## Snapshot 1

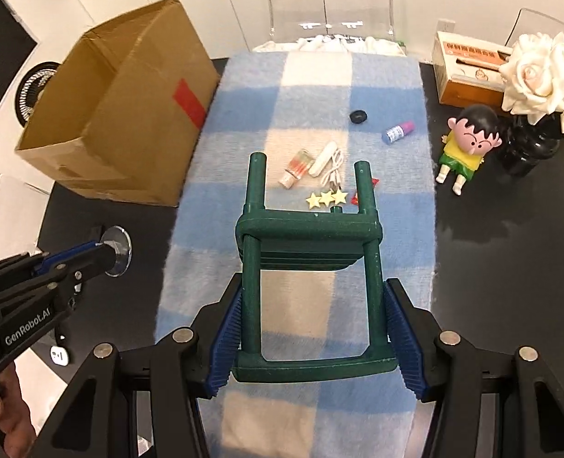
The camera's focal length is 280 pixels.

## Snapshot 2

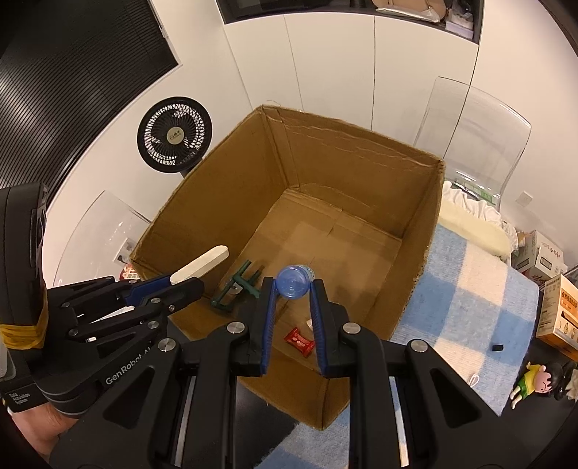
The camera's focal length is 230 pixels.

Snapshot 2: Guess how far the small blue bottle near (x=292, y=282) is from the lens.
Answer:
12.2 cm.
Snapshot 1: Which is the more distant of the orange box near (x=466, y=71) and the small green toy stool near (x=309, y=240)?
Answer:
The orange box.
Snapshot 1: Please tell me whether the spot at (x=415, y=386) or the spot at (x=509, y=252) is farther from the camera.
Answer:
The spot at (x=509, y=252).
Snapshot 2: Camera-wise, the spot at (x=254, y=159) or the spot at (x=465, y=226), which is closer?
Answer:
The spot at (x=254, y=159).
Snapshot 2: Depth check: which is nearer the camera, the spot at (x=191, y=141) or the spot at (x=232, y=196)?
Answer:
The spot at (x=232, y=196).
